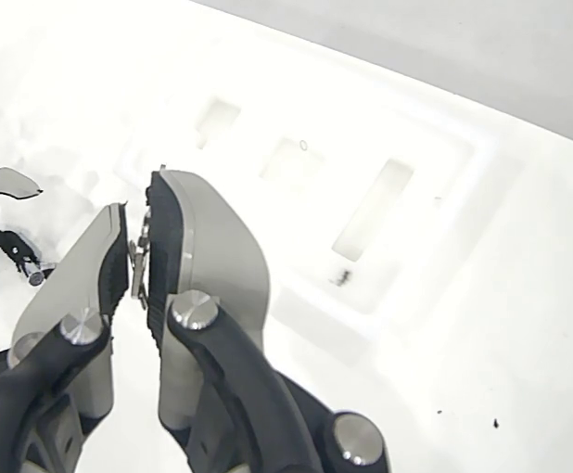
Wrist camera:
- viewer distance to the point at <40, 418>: 0.066 metres
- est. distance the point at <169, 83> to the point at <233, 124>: 0.112 metres
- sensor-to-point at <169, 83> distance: 0.495 metres
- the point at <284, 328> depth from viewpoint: 0.453 metres
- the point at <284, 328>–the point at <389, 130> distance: 0.211 metres
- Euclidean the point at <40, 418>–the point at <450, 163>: 0.414 metres
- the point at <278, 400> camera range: 0.076 metres
